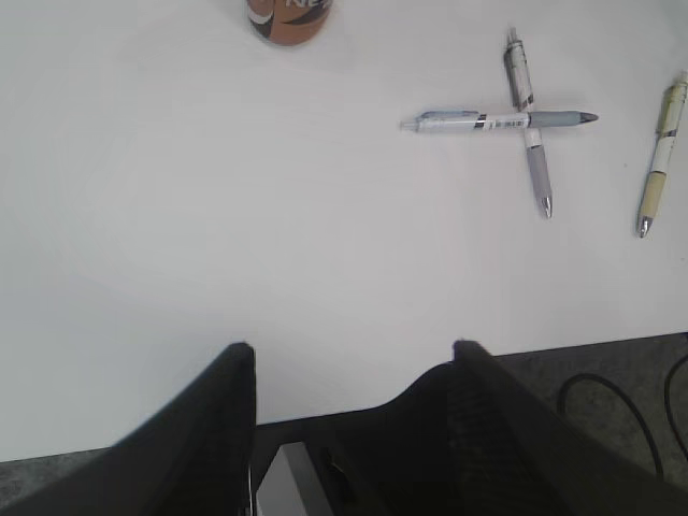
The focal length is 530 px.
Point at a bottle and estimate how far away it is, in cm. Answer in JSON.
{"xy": [287, 22], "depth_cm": 33.5}
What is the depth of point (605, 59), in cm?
43.3
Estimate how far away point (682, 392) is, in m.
1.300
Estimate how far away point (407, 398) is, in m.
0.370
